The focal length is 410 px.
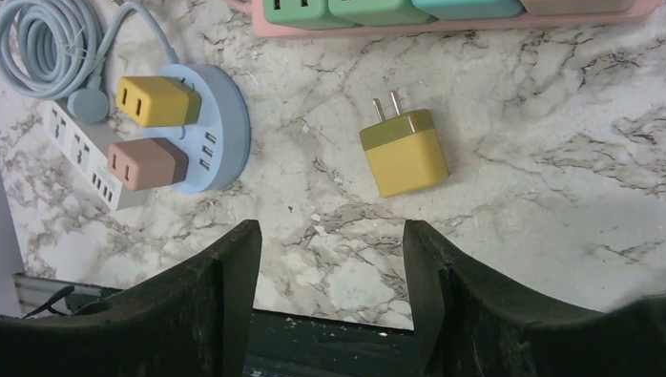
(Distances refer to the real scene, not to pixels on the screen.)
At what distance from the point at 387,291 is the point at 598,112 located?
0.575 feet

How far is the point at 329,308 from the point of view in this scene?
33.1 cm

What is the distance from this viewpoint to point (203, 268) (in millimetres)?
98

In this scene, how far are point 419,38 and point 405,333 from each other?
202mm

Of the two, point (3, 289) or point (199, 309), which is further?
point (3, 289)

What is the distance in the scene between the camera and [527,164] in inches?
8.90

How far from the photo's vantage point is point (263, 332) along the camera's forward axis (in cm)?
38.3

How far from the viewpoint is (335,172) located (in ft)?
0.990

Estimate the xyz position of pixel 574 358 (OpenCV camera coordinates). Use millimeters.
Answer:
(27, 19, 45)

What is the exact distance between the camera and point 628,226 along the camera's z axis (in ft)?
0.669

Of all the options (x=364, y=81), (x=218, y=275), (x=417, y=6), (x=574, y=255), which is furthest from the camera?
(x=364, y=81)

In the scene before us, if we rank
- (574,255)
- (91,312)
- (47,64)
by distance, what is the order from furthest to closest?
(47,64), (574,255), (91,312)

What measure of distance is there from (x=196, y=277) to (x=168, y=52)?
314 millimetres

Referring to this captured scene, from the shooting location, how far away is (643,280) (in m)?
0.205

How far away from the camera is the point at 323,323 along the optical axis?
340 mm

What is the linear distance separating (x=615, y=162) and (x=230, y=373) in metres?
0.203

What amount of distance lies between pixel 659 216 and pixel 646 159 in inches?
1.13

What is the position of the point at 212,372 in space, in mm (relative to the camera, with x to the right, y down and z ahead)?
(-27, 42, 95)

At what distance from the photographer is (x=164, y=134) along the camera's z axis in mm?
359

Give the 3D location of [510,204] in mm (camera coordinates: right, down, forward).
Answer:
(104, 9, 236)

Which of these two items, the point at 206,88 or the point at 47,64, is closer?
the point at 206,88

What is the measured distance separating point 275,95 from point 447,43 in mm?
139

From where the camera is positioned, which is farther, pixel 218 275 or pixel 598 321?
pixel 218 275
